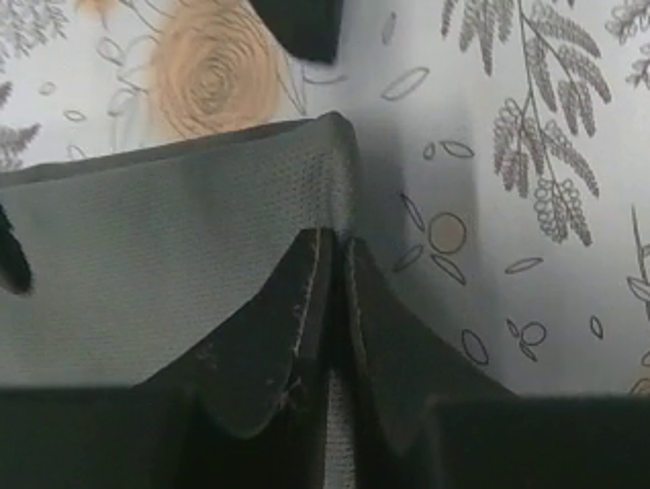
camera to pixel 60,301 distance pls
0.222 m.
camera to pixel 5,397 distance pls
0.035 m.
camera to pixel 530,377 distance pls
0.172 m.
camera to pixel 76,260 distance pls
0.216 m.
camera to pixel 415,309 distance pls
0.185 m.
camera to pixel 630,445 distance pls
0.033 m.
